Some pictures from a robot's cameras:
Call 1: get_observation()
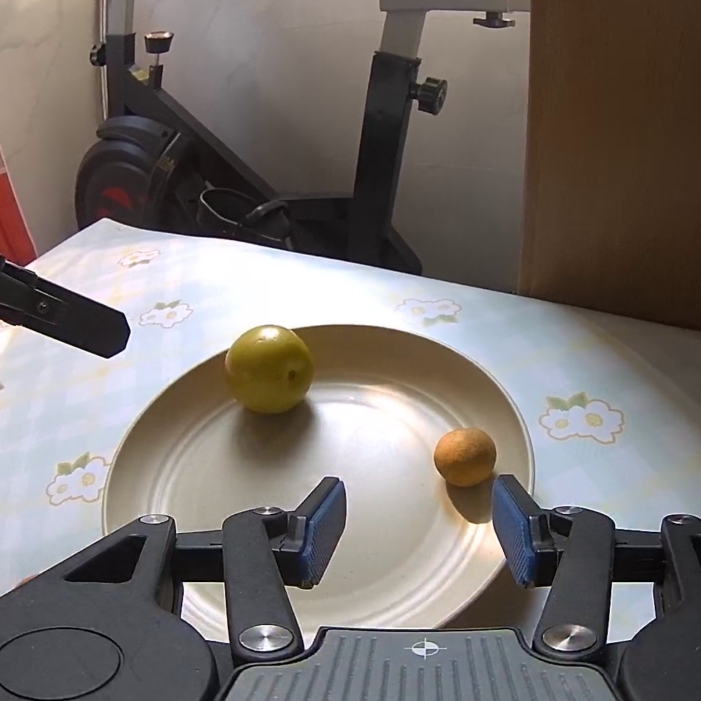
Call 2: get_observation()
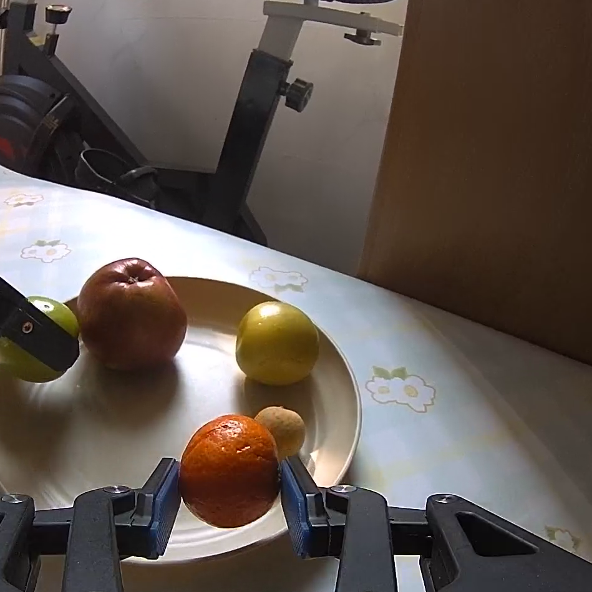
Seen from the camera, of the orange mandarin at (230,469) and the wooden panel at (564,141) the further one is the wooden panel.
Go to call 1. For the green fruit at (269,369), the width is 4.6 cm.
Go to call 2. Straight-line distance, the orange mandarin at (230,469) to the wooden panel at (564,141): 33.0 cm.
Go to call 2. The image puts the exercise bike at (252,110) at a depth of 65.6 cm.
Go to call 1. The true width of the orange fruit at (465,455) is 2.8 cm.
